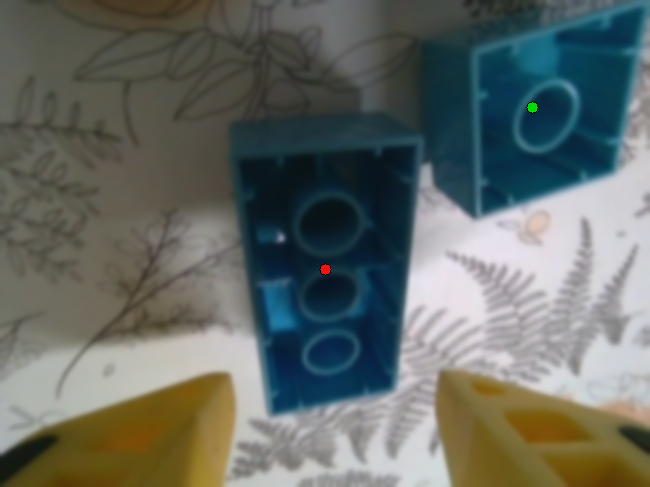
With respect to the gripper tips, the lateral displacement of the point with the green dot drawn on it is 3.7cm to the right.
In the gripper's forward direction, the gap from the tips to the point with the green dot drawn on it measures 0.8cm.
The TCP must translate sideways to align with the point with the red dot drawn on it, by 0.2cm to the left.
